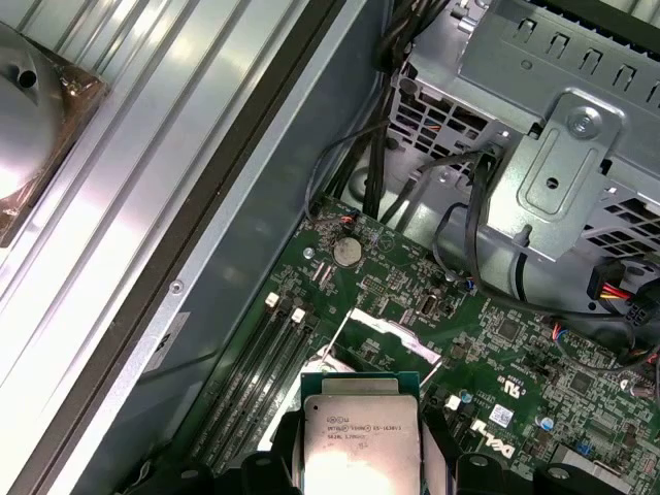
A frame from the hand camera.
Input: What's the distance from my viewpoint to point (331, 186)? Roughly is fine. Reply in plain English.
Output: 12 inches, roughly.
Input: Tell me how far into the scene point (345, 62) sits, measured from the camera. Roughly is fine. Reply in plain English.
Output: 8 inches or so.
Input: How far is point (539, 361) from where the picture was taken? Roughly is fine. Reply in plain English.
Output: Roughly 11 inches from the viewpoint.
